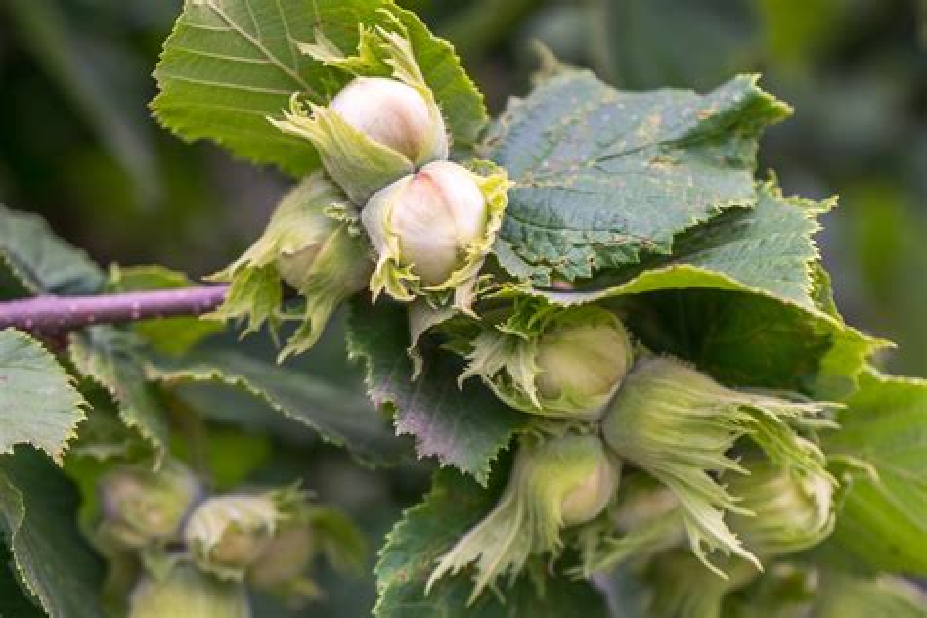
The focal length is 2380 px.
Q1. The serrated green leaf at (744, 300) to the unripe hazelnut at (429, 220), how far?
[1] 2 in [2] 4 in
A1. [1] 2 in

